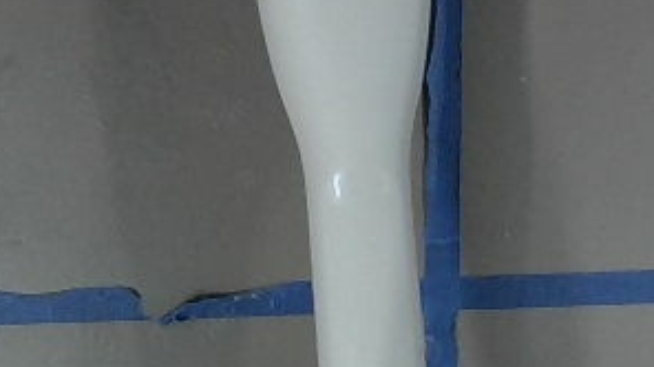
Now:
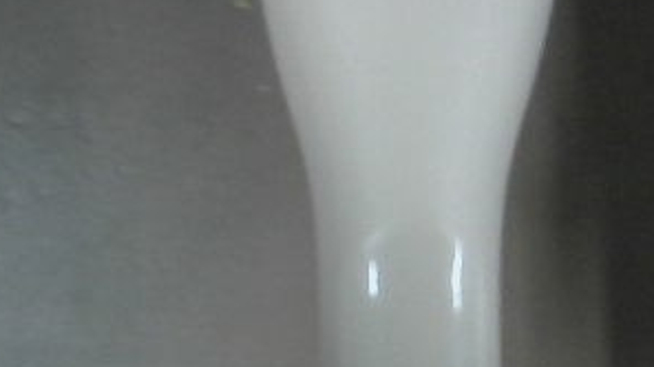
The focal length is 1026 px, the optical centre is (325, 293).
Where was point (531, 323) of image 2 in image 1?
[148, 228]
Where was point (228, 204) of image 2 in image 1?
out of view
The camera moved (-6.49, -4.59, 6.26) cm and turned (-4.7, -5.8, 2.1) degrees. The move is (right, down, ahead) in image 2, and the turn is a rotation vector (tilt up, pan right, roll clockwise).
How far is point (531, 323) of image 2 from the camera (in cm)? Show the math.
Match in image 1: (148, 228)
Lens distortion: small
Corrected for the turn = (148, 228) rotated by (4.7, 5.8, -2.1) degrees = (249, 149)
Disparity in x = 249 − 531 = -282 px
Pixels from centre = 249 − 325 = -76 px
Depth = (focal length × move right − pixels from centre × move ahead) ÷ disparity = (1026 × (-6.49) − (-76) × 6.26) ÷ (-282) = (-6658.74 − (-475.76)) ÷ (-282) = -6182.98 ÷ (-282) = 21.9 cm
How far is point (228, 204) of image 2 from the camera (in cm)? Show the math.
Match in image 1: out of view, so can't triangulate
Depth by eye ≈ 21.2 cm
